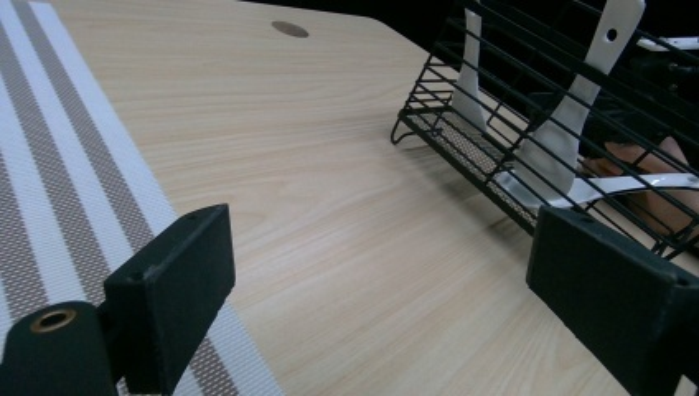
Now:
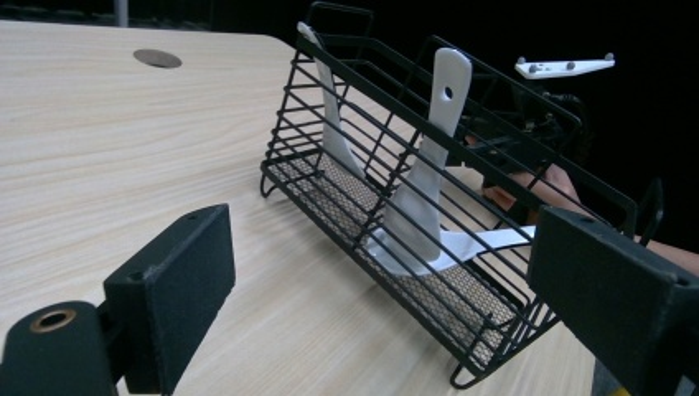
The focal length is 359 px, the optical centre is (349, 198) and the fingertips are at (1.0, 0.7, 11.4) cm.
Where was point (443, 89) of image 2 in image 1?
[606, 32]
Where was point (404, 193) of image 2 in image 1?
[547, 130]
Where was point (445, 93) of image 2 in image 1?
[607, 36]
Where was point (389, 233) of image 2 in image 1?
[527, 167]
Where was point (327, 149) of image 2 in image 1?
[454, 107]
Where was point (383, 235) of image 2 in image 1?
[517, 170]
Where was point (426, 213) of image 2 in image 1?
[567, 147]
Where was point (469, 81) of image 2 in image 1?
[636, 25]
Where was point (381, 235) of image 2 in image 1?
[516, 170]
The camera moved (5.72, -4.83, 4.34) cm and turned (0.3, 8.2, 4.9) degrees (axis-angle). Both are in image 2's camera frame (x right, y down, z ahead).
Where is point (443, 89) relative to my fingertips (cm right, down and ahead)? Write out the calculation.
Same point in image 1: (606, 32)
Lens distortion: small
Without the rotation = (606, 32) rotated by (-0.3, -8.2, -4.9) degrees = (521, 30)
Parallax in x = 521 − 443 = 78 px
Pixels from centre = 521 − 349 = 172 px
Depth = (focal length × move right − pixels from centre × move ahead) / parallax = (359 × 5.72 − 172 × 4.34) / 78 = (2053.48 − 746.48) / 78 = 1307 / 78 = 16.8 cm
Right of the camera = (x − centre x) × depth / focal length = (443 − 349) × 16.8 / 359 = 4.4 cm
Down from the camera = (y − centre y) × depth / focal length = (89 − 198) × 16.8 / 359 = -5.1 cm
Offset = (right, down, depth) − fingertips = (4.4, -5.1, 16.8) − (1.0, 0.7, 11.4) = (3.4, -5.8, 5.4) cm
Would the fingertips close on that exact spot? no
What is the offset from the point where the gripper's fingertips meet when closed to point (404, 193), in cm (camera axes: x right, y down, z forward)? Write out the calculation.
Same point in image 1: (547, 130)
Lens distortion: small
Without the rotation = (547, 130) rotated by (-0.3, -8.2, -4.9) degrees = (479, 123)
Parallax in x = 479 − 404 = 75 px
Pixels from centre = 479 − 349 = 130 px
Depth = (focal length × move right − pixels from centre × move ahead) / parallax = (359 × 5.72 − 130 × 4.34) / 75 = (2053.48 − 564.2) / 75 = 1489.28 / 75 = 19.9 cm
Right of the camera = (x − centre x) × depth / focal length = (404 − 349) × 19.9 / 359 = 3.0 cm
Down from the camera = (y − centre y) × depth / focal length = (193 − 198) × 19.9 / 359 = -0.3 cm
Offset = (right, down, depth) − fingertips = (3.0, -0.3, 19.9) − (1.0, 0.7, 11.4) = (2.0, -1.0, 8.5) cm
Would the fingertips close on that exact spot? no
